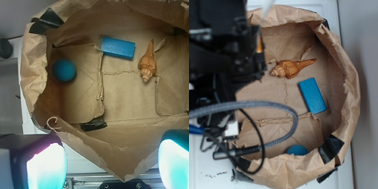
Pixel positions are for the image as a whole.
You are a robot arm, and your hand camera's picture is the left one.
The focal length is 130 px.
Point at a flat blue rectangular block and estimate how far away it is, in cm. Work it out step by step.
Pixel: (118, 47)
Edge pixels: (101, 44), (134, 51)
Size in pixels = √((134 - 101)² + (51 - 44)²) = 34 px
Actual size ≈ 6.4 cm
Depth = focal length × actual size / size in pixels = 130 × 6.4 / 34 = 24.5 cm
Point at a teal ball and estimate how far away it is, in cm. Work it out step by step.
Pixel: (64, 71)
Edge pixels: (52, 70), (75, 70)
Size in pixels = 75 - 52 = 23 px
Actual size ≈ 4.1 cm
Depth = focal length × actual size / size in pixels = 130 × 4.1 / 23 = 23.2 cm
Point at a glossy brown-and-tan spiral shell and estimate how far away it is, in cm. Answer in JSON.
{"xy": [147, 63], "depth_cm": 22.7}
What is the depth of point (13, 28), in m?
0.258
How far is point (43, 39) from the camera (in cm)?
15.1
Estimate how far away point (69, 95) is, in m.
0.261
